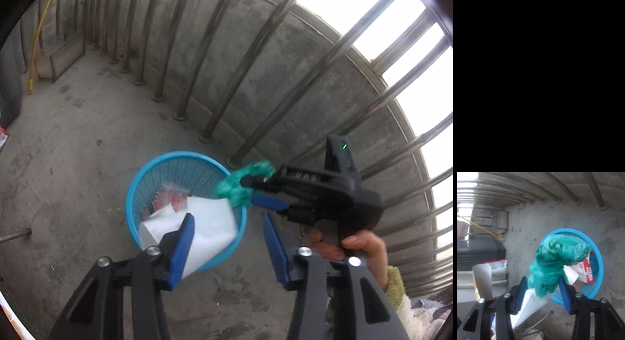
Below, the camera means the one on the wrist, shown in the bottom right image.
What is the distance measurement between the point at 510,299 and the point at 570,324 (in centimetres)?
60.5

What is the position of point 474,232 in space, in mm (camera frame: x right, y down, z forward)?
(-1117, -409, 1111)

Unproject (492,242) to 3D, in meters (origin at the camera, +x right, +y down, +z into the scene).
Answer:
(-0.633, -0.181, 1.016)

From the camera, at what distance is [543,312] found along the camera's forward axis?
0.62 meters

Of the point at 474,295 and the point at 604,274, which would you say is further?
the point at 474,295

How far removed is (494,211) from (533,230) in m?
1.12

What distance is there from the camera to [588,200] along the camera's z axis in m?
0.36

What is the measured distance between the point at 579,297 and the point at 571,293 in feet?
0.04

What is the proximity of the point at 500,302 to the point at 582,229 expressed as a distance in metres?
0.48

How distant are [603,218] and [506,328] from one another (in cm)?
49.7

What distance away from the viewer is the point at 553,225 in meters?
0.57

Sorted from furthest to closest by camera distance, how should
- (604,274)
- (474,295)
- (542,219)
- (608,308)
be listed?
(474,295), (542,219), (604,274), (608,308)

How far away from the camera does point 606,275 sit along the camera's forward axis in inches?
12.95

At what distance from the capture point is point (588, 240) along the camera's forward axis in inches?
8.78

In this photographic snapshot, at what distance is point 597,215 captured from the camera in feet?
1.12

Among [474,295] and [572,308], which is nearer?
[572,308]

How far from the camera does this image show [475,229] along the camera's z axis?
1.13 metres

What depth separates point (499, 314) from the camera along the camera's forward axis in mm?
52

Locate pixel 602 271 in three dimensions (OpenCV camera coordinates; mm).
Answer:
(171, 41, 196)

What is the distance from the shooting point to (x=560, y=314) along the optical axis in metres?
0.50

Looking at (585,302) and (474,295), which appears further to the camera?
(474,295)

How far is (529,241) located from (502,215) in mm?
709

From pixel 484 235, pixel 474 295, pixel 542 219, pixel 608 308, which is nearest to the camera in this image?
pixel 608 308
